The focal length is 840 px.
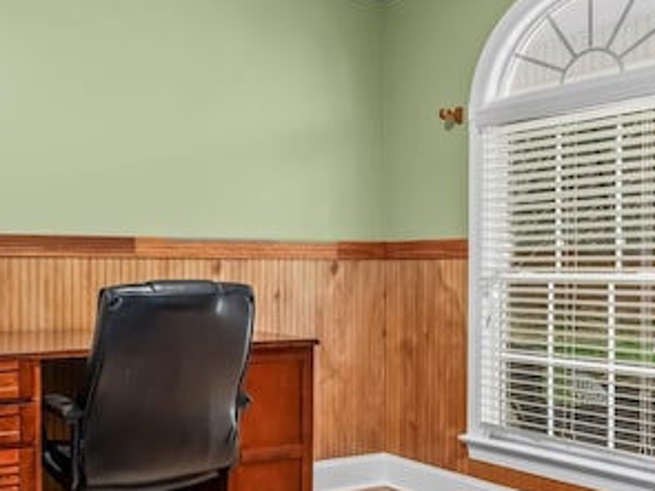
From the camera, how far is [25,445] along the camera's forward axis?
2430 mm

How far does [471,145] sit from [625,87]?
2.53 ft

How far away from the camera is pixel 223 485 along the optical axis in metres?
2.91

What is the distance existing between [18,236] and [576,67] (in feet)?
7.92

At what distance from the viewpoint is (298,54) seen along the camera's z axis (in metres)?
4.24

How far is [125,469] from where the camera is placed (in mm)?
2401

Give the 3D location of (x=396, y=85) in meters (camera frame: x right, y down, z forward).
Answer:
(0.33, -0.81, 4.51)

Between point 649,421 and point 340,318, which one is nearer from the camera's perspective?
point 649,421

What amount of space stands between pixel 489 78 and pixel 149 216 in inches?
65.4

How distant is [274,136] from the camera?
4116 mm

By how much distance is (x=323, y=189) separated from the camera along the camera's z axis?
4.29 meters

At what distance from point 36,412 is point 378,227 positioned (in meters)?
2.42

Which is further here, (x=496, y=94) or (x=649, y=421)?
(x=496, y=94)

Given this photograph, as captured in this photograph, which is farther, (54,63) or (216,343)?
(54,63)

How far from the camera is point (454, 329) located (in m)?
4.15

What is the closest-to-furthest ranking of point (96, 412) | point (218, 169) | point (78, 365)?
point (96, 412) < point (78, 365) < point (218, 169)

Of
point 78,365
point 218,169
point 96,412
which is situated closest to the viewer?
point 96,412

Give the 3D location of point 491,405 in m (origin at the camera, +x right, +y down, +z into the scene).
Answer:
(0.74, 0.74, 3.99)

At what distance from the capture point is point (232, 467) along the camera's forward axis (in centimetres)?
271

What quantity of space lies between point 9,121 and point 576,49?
2.36 m

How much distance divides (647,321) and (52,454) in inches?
90.4

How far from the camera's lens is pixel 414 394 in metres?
4.33

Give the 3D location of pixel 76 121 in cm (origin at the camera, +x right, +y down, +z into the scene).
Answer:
(-106, -53, 348)
